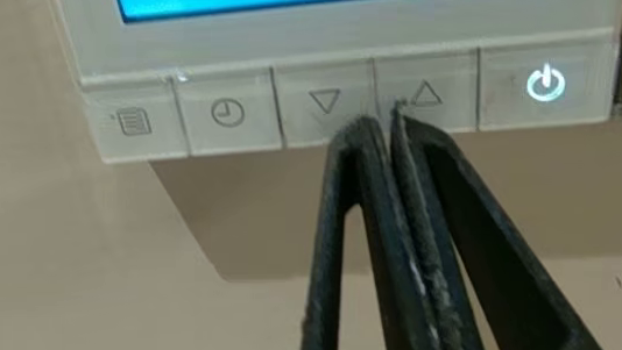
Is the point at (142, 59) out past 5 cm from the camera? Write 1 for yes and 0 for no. 1
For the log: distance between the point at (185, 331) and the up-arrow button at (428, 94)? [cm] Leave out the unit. 9.5
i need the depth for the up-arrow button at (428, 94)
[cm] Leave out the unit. 12.2
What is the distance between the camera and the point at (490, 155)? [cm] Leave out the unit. 15.2
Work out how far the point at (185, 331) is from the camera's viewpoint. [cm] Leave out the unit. 18.4
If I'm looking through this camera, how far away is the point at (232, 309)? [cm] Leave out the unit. 17.9
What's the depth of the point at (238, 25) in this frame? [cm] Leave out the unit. 11.8
